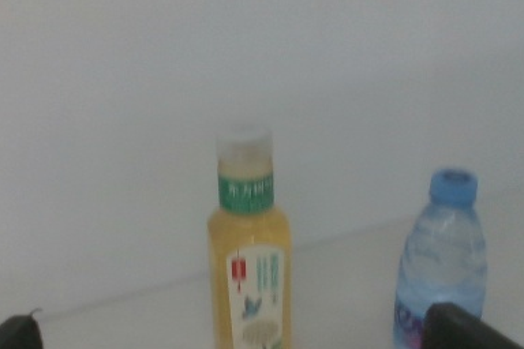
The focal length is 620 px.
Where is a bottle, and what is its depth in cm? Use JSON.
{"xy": [247, 224], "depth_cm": 43.8}
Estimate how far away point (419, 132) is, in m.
0.67
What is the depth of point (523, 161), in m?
0.75
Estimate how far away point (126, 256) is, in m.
0.59
